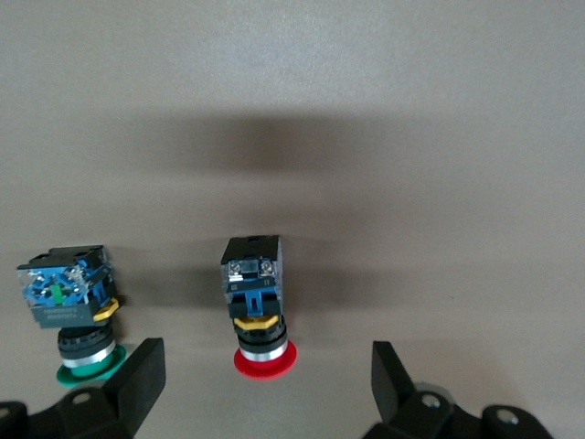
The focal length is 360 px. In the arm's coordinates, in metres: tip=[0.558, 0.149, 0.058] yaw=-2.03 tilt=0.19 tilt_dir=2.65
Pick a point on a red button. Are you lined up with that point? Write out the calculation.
Red button: pixel (258, 312)
Spot straight below the gripper: (274, 314)
Gap right in the image: about -0.008 m
Gap up in the image: about 0.003 m
Image right, in the arm's axes = (cos(yaw), sin(yaw)) = (cos(-2.03), sin(-2.03)) = (-0.443, -0.896)
Image up, in the arm's axes = (-sin(yaw), cos(yaw)) = (0.896, -0.443)
Move = gap right * image right + gap up * image up = -0.008 * (-0.443, -0.896) + 0.003 * (0.896, -0.443) = (0.006, 0.006) m
New position = tip + move = (0.558, 0.149) + (0.006, 0.006) = (0.564, 0.155) m
Distance to move = sqrt(0.006^2 + 0.006^2) = 0.008 m
Lined up (within 0.02 m)? 0.008 < 0.02, so yes
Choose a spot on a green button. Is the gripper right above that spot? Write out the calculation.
Green button: pixel (72, 315)
Spot straight below the gripper: (274, 314)
Gap right in the image: about -0.113 m
Gap up in the image: about -0.002 m
Image right, in the arm's axes = (cos(yaw), sin(yaw)) = (cos(-2.03), sin(-2.03)) = (-0.443, -0.896)
Image up, in the arm's axes = (-sin(yaw), cos(yaw)) = (0.896, -0.443)
Move = gap right * image right + gap up * image up = -0.113 * (-0.443, -0.896) + (-0.002) * (0.896, -0.443) = (0.048, 0.102) m
New position = tip + move = (0.558, 0.149) + (0.048, 0.102) = (0.606, 0.251) m
Distance to move = sqrt(0.048^2 + 0.102^2) = 0.113 m
Lined up (within 0.02 m)? 0.113 >= 0.02, so no
